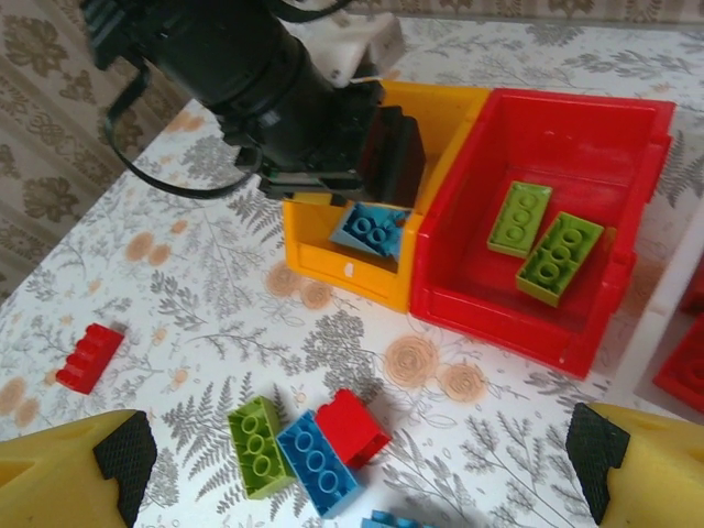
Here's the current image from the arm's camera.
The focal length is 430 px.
Looking at this photo, is pixel column 32, row 212 or the loose legos located at column 314, row 446 farther from where the picture was taken?

Pixel column 32, row 212 is the more distant one.

What's the front-to-back distance from pixel column 408, row 331 to pixel column 612, row 56, relative to the camera?

By about 7.1 cm.

How far is the loose legos located at column 314, row 446 located from pixel column 32, row 212?

Around 54.9 cm, point to point.

Is pixel column 450, row 190 farther from the camera than pixel column 604, row 468, or is it the other way around?

Pixel column 450, row 190 is the more distant one.

I'd like the distance from the camera to pixel column 677, row 62.

37.9 cm.

What is the depth value of pixel column 672, row 349?

Looks like 26.3 cm.

How far is it from pixel column 604, row 468 over to pixel column 408, row 331?

Best guess: 25.5 cm.

